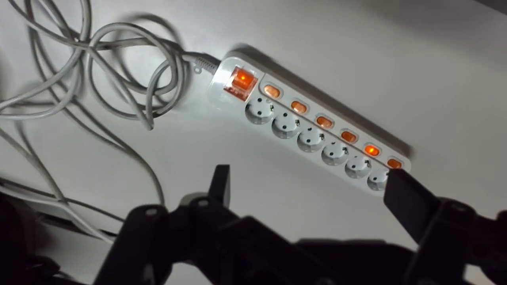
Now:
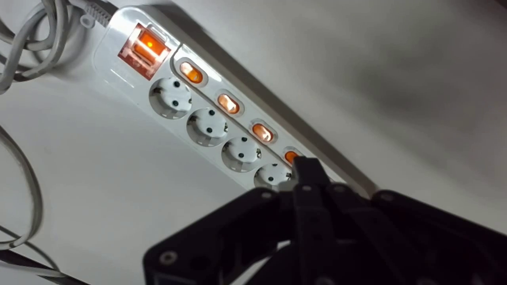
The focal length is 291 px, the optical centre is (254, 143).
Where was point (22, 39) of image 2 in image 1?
[152, 89]
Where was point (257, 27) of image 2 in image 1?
[308, 50]
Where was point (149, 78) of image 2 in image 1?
[244, 100]
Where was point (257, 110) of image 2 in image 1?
[319, 107]
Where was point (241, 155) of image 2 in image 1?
[308, 140]
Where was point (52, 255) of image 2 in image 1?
hidden
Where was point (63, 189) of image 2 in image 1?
[179, 188]
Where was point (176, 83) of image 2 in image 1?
[259, 99]
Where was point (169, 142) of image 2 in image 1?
[253, 140]
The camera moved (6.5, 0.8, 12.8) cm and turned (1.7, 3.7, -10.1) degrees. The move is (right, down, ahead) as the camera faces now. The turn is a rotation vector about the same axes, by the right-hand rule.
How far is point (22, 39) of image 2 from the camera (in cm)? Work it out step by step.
Same point in image 1: (152, 89)
Lens distortion: small
Without the rotation = (152, 89) rotated by (-1.7, -3.7, 10.1) degrees = (142, 78)
Shift in x = 142 - 22 = 120 px
Pixels from centre = 142 - 254 = -112 px
Depth = (focal length × move right - pixels from centre × move ahead) / shift = (291 × 6.5 - (-112) × 12.8) / 120 = (1891.5 - (-1433.6)) / 120 = 3325.1 / 120 = 27.7 cm
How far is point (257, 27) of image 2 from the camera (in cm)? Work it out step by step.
Same point in image 1: (308, 50)
Lens distortion: small
Without the rotation = (308, 50) rotated by (-1.7, -3.7, 10.1) degrees = (303, 69)
Shift in x = 303 - 257 = 46 px
Pixels from centre = 303 - 254 = 49 px
Depth = (focal length × move right - pixels from centre × move ahead) / shift = (291 × 6.5 - 49 × 12.8) / 46 = (1891.5 - 627.2) / 46 = 1264.3 / 46 = 27.5 cm
